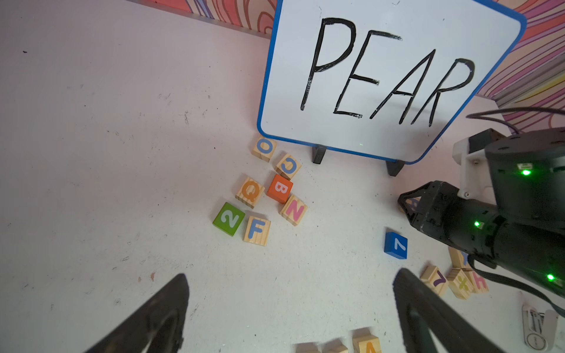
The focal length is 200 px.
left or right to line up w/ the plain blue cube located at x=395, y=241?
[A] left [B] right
[B]
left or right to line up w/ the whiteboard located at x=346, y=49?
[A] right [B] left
[A]
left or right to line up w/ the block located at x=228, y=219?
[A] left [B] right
[A]
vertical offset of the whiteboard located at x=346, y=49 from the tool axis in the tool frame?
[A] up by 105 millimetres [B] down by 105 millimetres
[A]
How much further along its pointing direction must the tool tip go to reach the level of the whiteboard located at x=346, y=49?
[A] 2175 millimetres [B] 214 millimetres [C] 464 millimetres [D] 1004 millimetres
[B]
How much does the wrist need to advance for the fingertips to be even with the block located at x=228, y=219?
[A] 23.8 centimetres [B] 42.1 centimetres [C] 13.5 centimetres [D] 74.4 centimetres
[C]
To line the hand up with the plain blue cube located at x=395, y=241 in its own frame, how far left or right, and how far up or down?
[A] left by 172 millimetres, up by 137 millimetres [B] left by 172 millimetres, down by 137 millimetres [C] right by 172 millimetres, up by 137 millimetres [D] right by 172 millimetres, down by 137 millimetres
[D]
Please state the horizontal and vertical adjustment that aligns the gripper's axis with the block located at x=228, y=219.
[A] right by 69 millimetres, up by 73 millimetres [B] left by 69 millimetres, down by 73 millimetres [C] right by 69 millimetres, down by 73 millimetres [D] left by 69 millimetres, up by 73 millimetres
[B]
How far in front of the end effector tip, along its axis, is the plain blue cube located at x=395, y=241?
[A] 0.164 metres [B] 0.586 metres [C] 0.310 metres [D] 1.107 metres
[A]
